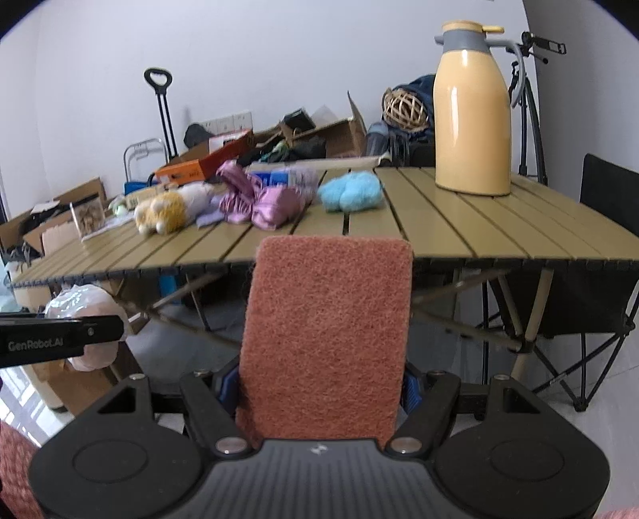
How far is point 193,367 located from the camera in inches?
33.39

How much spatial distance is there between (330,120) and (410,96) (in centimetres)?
33.3

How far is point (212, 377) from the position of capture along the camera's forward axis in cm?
9.9

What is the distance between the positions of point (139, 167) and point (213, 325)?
996mm

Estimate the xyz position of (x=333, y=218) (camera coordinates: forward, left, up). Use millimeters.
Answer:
(353, -15, 83)

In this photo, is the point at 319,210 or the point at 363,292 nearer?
the point at 363,292

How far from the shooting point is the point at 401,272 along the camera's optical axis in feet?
0.345

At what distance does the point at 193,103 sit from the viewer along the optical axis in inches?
43.70

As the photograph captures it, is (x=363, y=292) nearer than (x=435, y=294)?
Yes

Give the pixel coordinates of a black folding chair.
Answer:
(578, 303)

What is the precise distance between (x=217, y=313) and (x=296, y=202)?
869mm

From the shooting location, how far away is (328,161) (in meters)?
0.742

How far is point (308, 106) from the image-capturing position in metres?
1.107

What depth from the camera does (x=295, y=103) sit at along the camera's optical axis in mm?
1104

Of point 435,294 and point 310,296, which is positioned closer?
point 310,296

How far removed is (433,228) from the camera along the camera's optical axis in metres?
0.297

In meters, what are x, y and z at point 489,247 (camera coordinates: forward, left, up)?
(0.248, -0.159, 0.038)

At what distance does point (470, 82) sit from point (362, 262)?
439 millimetres
